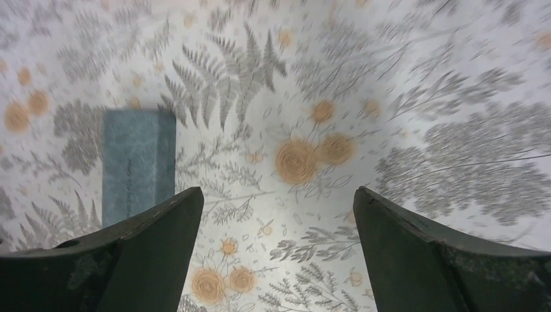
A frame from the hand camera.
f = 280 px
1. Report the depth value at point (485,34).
about 23.7 cm
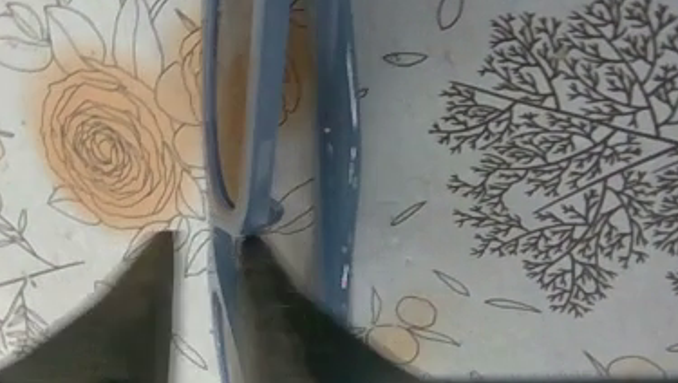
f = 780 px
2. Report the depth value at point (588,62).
about 13.4 cm
